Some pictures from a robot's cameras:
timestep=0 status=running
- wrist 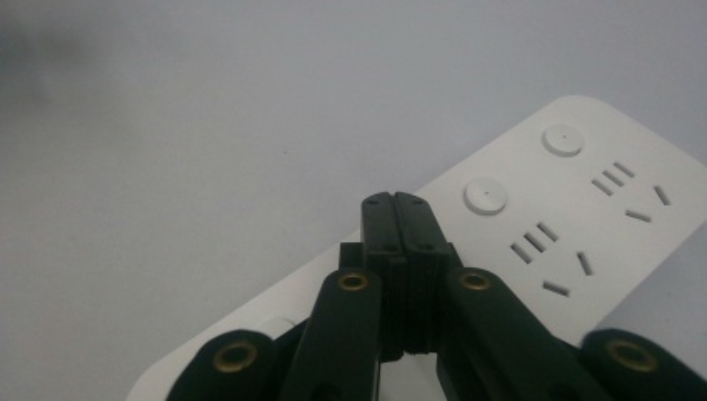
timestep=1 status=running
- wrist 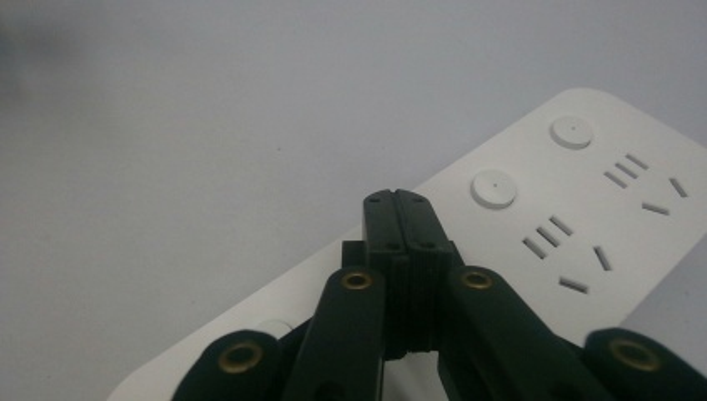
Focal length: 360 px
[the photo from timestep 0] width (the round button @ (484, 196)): 1.4 cm
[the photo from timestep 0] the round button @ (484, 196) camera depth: 12.5 cm
